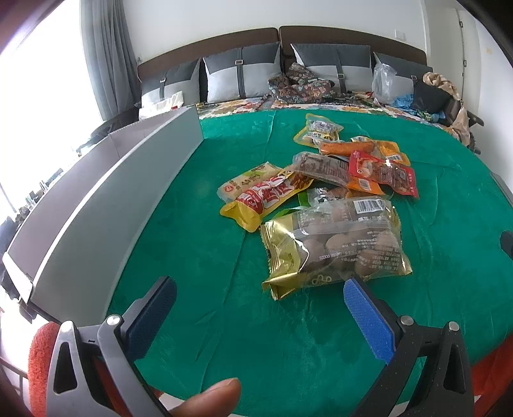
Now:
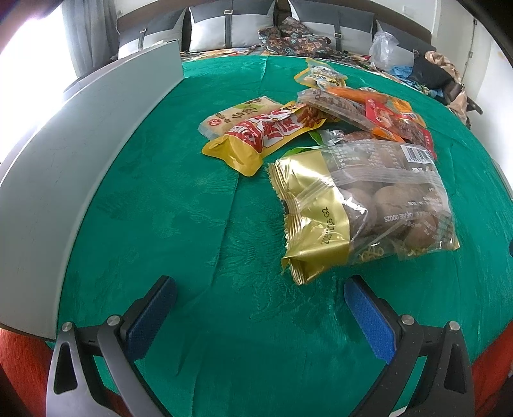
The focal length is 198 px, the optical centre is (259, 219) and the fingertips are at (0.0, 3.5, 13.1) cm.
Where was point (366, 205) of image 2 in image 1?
[311, 250]
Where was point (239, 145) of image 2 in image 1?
[245, 209]
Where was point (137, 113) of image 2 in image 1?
[167, 176]
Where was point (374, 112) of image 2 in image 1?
[356, 165]
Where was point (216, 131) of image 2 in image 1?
[230, 196]
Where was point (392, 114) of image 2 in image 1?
[376, 161]
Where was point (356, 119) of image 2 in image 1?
[333, 179]
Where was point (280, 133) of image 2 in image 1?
[276, 196]
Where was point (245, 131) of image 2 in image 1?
[249, 198]
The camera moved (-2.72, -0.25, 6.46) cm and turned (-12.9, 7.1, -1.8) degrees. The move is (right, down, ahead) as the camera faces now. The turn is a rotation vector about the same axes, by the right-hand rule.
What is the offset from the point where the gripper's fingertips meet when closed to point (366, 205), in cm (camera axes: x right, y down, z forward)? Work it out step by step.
Same point in image 1: (311, 250)
Lens distortion: too large to triangulate
Depth by eye ~ 7.8 cm
Right of the camera ~ 4.8 cm
Down from the camera ~ -0.6 cm
Offset = (right, down, depth) - fingertips = (4.8, -0.6, 7.8) - (0.0, 3.5, 13.1) = (4.8, -4.1, -5.3) cm
Between the fingers? no
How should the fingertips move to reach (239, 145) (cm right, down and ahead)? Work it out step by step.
Same point in image 1: (245, 209)
Lens distortion: small
Without the rotation = (245, 209) rotated by (12.9, -7.1, 1.8) degrees = (220, 162)
Parallax in x = 220 - 239 = -19 px
Pixels from centre = 220 - 259 = -39 px
Depth = (focal length * move right - pixels from centre * move ahead) / parallax = (198 * (-2.72) - (-39) * 6.46) / (-19) = (-538.56 - (-251.94)) / (-19) = -286.62 / (-19) = 15.1 cm
Right of the camera ~ -1.5 cm
Down from the camera ~ -6.0 cm
Offset = (right, down, depth) - fingertips = (-1.5, -6.0, 15.1) - (0.0, 3.5, 13.1) = (-1.5, -9.5, 2.0) cm
Between the fingers? no
